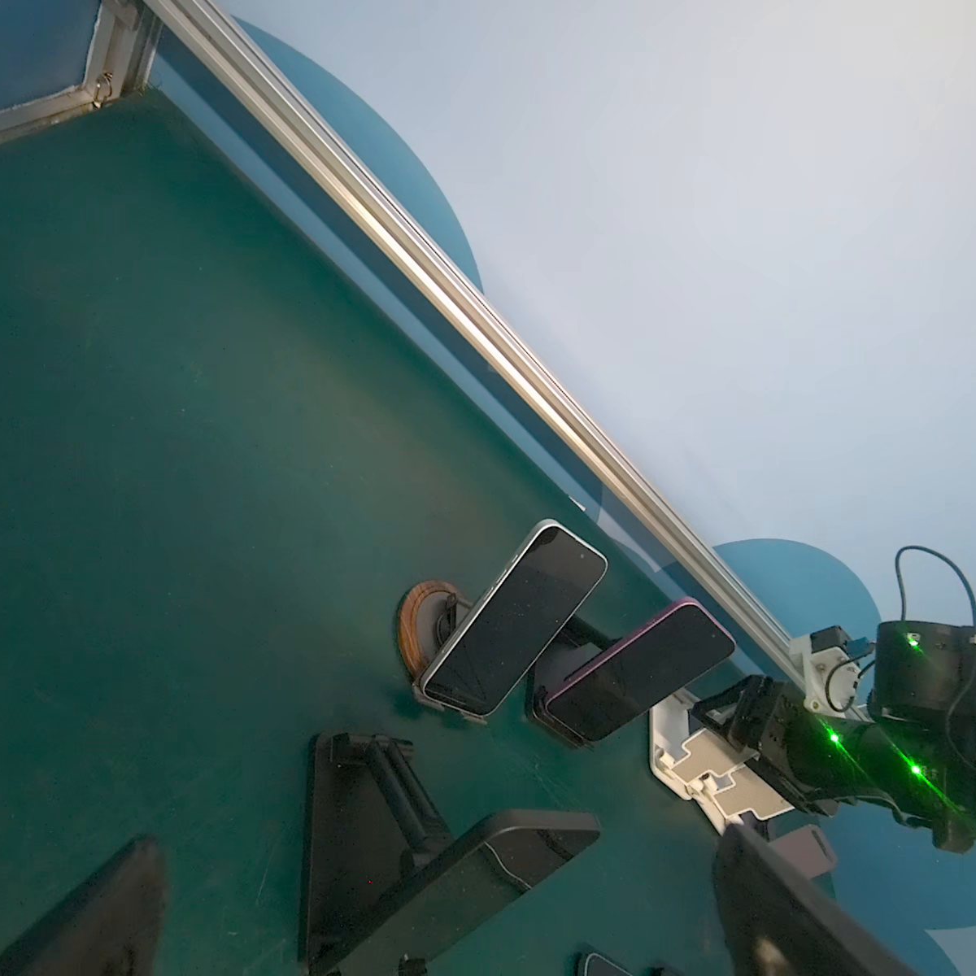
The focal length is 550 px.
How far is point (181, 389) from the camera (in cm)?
35.8
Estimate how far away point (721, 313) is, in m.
0.49
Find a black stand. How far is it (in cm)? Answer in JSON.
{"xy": [362, 803], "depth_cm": 32.2}
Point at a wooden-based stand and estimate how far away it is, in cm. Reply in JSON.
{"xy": [421, 625], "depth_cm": 40.0}
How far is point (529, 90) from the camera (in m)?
0.42
